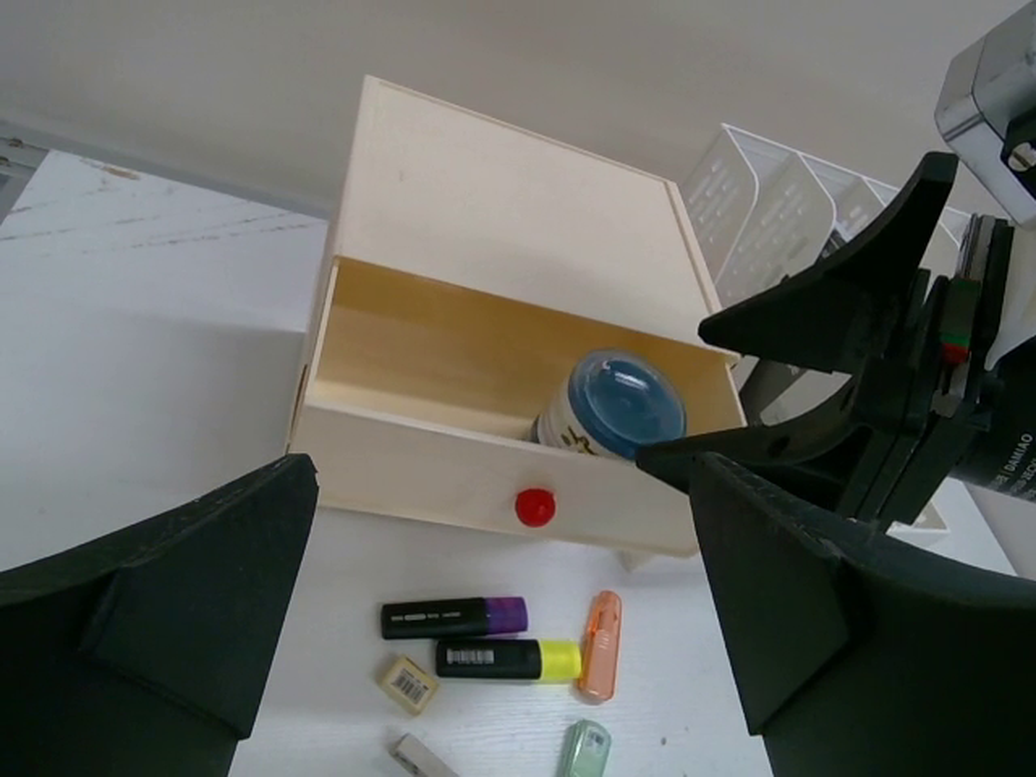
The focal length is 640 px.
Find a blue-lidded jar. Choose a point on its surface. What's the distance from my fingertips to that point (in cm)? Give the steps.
Where the fingertips would meet: pixel (497, 466), depth: about 14.9 cm
Blue-lidded jar: pixel (625, 407), depth: about 29.8 cm
Forward = object depth - fingertip depth = 29.8 - 14.9 = 14.9 cm
Right of the fingertips: about 5.4 cm
Down from the fingertips: about -1.2 cm
Straight-line distance = sqrt(forward^2 + right^2 + down^2) = sqrt(14.9^2 + 5.4^2 + (-1.2)^2) = 15.9 cm
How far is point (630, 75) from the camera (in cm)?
58.8
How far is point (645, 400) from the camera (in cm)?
30.2
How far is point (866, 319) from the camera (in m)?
0.249
